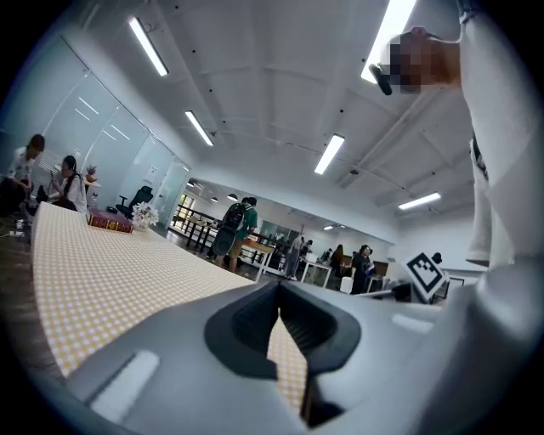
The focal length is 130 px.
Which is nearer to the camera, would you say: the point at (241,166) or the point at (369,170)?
The point at (369,170).

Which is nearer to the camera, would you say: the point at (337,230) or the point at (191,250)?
The point at (191,250).

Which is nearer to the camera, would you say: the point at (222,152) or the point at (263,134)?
The point at (263,134).

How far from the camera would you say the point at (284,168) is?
I'd estimate 4.08 m.

